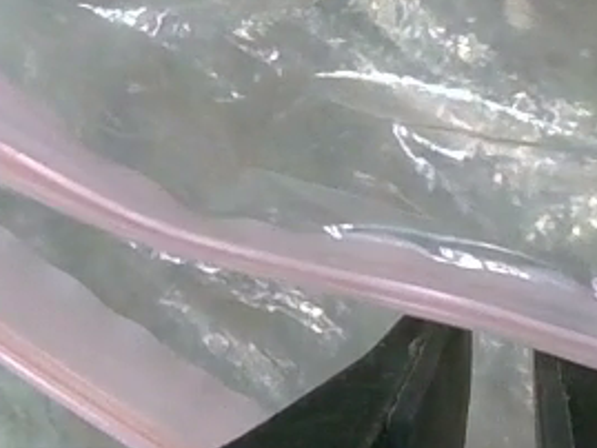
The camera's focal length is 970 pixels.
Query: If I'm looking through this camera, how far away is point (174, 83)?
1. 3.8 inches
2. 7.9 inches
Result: 2
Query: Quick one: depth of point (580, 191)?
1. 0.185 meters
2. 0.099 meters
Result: 1
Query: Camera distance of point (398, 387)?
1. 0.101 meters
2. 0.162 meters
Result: 1
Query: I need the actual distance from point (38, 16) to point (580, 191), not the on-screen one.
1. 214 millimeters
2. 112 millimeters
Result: 2
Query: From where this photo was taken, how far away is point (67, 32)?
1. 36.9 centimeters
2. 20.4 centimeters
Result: 2
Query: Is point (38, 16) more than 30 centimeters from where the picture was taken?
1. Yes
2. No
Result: 2
